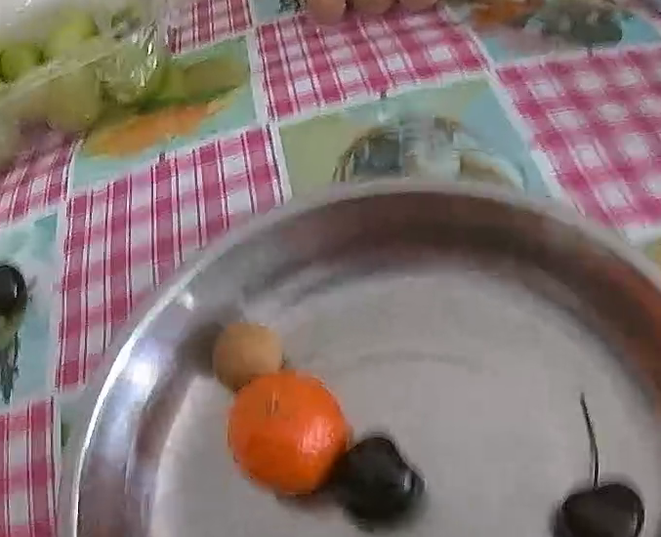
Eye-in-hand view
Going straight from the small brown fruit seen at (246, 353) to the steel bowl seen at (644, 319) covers 15 centimetres.
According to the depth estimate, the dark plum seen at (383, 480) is 18 centimetres from the camera.
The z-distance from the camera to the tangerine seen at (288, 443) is 18 centimetres.
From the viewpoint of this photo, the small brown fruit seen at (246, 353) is 22 centimetres away.
